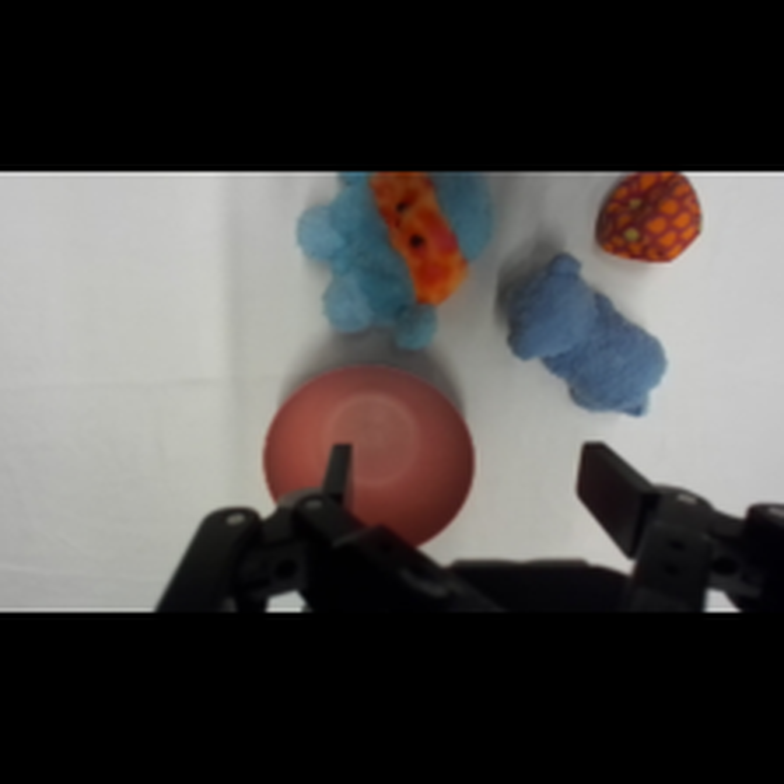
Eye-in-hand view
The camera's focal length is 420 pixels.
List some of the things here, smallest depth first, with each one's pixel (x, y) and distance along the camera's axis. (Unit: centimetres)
blue plush toy: [397, 246]; 29.5 cm
orange patterned ball: [652, 215]; 30.4 cm
blue plush toy: [607, 362]; 34.4 cm
pink bowl: [414, 460]; 41.3 cm

